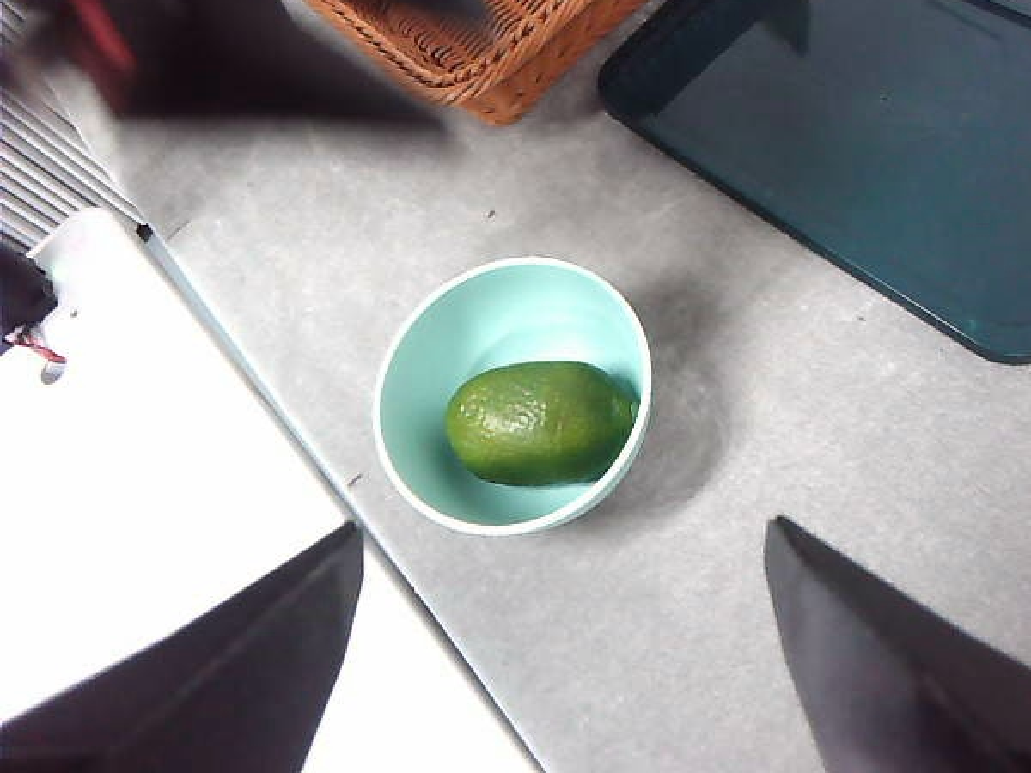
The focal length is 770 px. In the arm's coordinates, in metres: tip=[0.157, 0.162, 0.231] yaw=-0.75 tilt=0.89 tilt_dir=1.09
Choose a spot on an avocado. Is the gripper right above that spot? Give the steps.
Avocado: at (542, 425)
Going straight down, the gripper lands at: (729, 674)
Gap right in the picture ≈ -0.058 m
Gap up in the picture ≈ 0.088 m
Picture right, in the arm's axes = (cos(yaw), sin(yaw)) = (cos(-0.75), sin(-0.75)) = (0.732, -0.682)
Picture up, in the arm's axes = (-sin(yaw), cos(yaw)) = (0.682, 0.732)
Move = gap right · picture right + gap up · picture up = -0.058 · (0.732, -0.682) + 0.088 · (0.682, 0.732) = (0.018, 0.104) m
New position = tip + move = (0.157, 0.162) + (0.018, 0.104) = (0.175, 0.266) m
Distance to move = √(0.018² + 0.104²) = 0.106 m
Lined up (within 0.02 m)? 0.106 ≥ 0.02, so no
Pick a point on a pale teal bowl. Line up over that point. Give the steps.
Pale teal bowl: at (432, 380)
Going straight down, the gripper lands at: (729, 674)
Gap right in the picture ≈ -0.117 m
Gap up in the picture ≈ 0.123 m
Picture right, in the arm's axes = (cos(yaw), sin(yaw)) = (cos(-0.75), sin(-0.75)) = (0.732, -0.682)
Picture up, in the arm's axes = (-sin(yaw), cos(yaw)) = (0.682, 0.732)
Move = gap right · picture right + gap up · picture up = -0.117 · (0.732, -0.682) + 0.123 · (0.682, 0.732) = (-0.002, 0.170) m
New position = tip + move = (0.157, 0.162) + (-0.002, 0.170) = (0.155, 0.332) m
Distance to move = √((-0.002)² + 0.170²) = 0.170 m
Lined up to begin with (within 0.02 m)? 0.170 ≥ 0.02, so no
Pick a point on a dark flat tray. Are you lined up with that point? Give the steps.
Dark flat tray: at (894, 139)
Going straight down, the gripper lands at: (729, 674)
Gap right in the picture ≈ 0.099 m
Gap up in the picture ≈ 0.232 m
Picture right, in the arm's axes = (cos(yaw), sin(yaw)) = (cos(-0.75), sin(-0.75)) = (0.732, -0.682)
Picture up, in the arm's axes = (-sin(yaw), cos(yaw)) = (0.682, 0.732)
Move = gap right · picture right + gap up · picture up = 0.099 · (0.732, -0.682) + 0.232 · (0.682, 0.732) = (0.231, 0.102) m
New position = tip + move = (0.157, 0.162) + (0.231, 0.102) = (0.388, 0.264) m
Distance to move = √(0.231² + 0.102²) = 0.253 m
Lined up (within 0.02 m)? 0.253 ≥ 0.02, so no
